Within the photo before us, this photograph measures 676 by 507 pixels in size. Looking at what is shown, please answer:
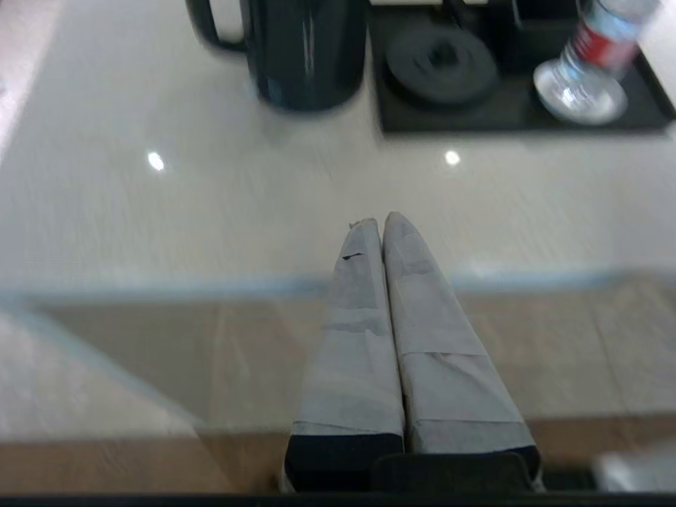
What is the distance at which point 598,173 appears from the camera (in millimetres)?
528

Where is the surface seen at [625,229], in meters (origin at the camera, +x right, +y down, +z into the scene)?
(0.314, -0.027, 0.494)

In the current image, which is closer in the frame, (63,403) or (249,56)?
(249,56)

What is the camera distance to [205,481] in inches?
46.29

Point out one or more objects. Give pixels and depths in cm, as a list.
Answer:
- kettle (302, 53): 43.2 cm

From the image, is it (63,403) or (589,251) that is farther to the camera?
(63,403)

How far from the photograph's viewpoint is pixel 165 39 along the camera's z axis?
0.597 m

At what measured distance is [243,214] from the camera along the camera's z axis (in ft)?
1.550

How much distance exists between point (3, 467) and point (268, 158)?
1.217 m

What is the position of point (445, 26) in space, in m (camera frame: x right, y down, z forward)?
(0.141, -0.300, 0.601)

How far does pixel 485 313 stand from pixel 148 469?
1007mm

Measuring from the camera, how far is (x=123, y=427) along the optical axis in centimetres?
120.9

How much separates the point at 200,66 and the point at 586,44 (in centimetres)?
44.9

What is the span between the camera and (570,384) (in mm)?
1189

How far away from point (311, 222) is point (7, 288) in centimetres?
29.7

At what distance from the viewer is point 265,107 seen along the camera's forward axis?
543 mm

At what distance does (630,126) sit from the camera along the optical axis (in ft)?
1.787

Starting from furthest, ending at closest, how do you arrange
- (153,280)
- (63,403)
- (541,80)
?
(63,403)
(541,80)
(153,280)
